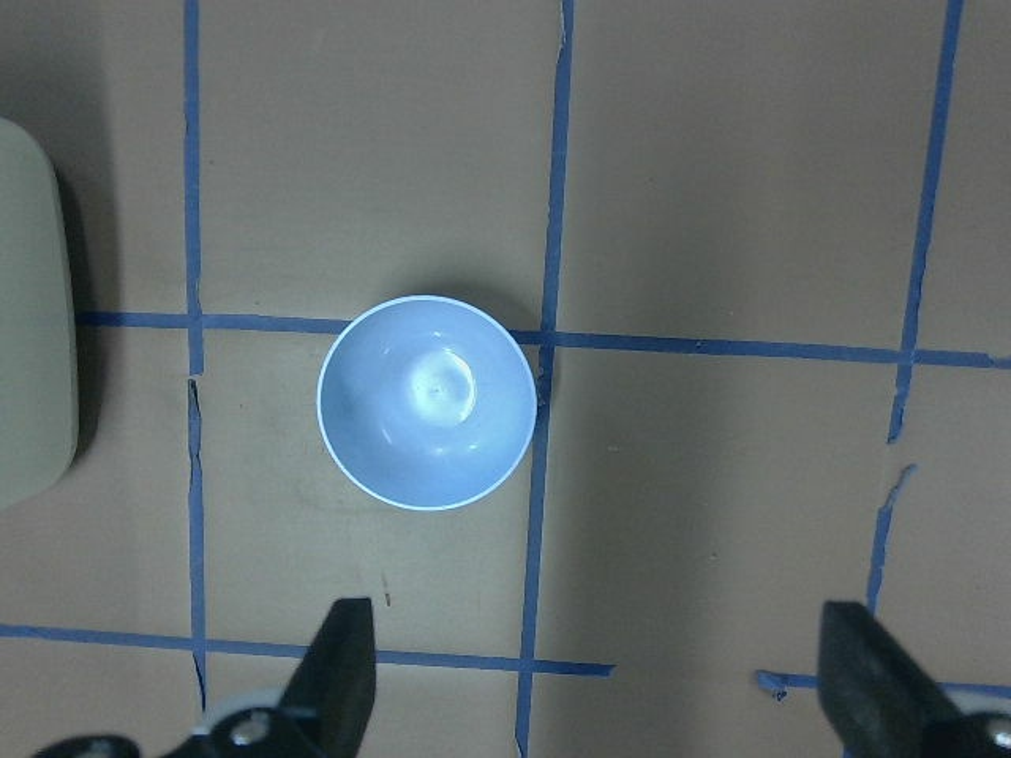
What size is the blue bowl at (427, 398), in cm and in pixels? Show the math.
Real span ≈ 13.3 cm
Edges: (349, 326), (503, 480)
Span in pixels = √((503 − 349)² + (480 − 326)²) = 218 px
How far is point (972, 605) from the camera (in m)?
0.517
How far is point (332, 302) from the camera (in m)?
0.498
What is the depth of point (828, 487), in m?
0.507
